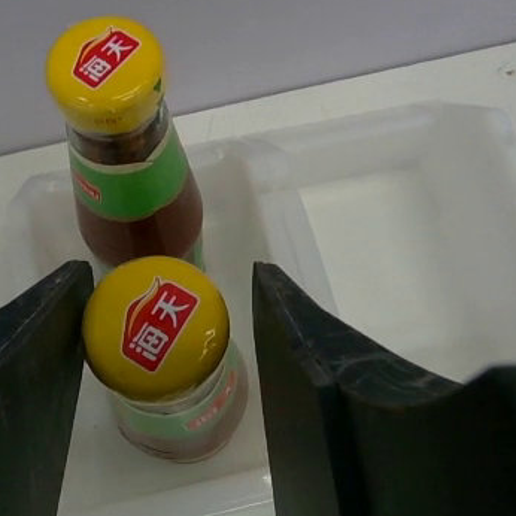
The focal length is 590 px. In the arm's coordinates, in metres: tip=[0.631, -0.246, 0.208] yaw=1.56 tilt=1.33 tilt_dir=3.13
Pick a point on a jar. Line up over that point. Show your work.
Jar: pixel (166, 360)
Going straight down, the gripper lands at: (169, 275)
Offset right in the image: about 0.000 m
Offset up in the image: about -0.025 m
Image right, in the arm's axes = (cos(yaw), sin(yaw)) = (cos(1.56), sin(1.56)) = (0.011, 1.000)
Image up, in the arm's axes = (-sin(yaw), cos(yaw)) = (-1.000, 0.011)
Move = offset right * image right + offset up * image up = 0.000 * (0.011, 1.000) + (-0.025) * (-1.000, 0.011) = (0.025, 0.000) m
Target = tip + move = (0.631, -0.246) + (0.025, 0.000) = (0.656, -0.246) m
Distance to move = sqrt(0.025^2 + 0.000^2) = 0.025 m
Lined up to begin with (within 0.02 m)? 0.025 >= 0.02, so no
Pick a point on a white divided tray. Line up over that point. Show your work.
White divided tray: pixel (407, 215)
Going straight down, the gripper lands at: (169, 275)
Offset right in the image: about 0.136 m
Offset up in the image: about 0.097 m
Image right, in the arm's axes = (cos(yaw), sin(yaw)) = (cos(1.56), sin(1.56)) = (0.011, 1.000)
Image up, in the arm's axes = (-sin(yaw), cos(yaw)) = (-1.000, 0.011)
Move = offset right * image right + offset up * image up = 0.136 * (0.011, 1.000) + 0.097 * (-1.000, 0.011) = (-0.096, 0.137) m
Target = tip + move = (0.631, -0.246) + (-0.096, 0.137) = (0.535, -0.109) m
Distance to move = sqrt((-0.096)^2 + 0.137^2) = 0.167 m
Lined up to begin with (within 0.02 m)? 0.167 >= 0.02, so no
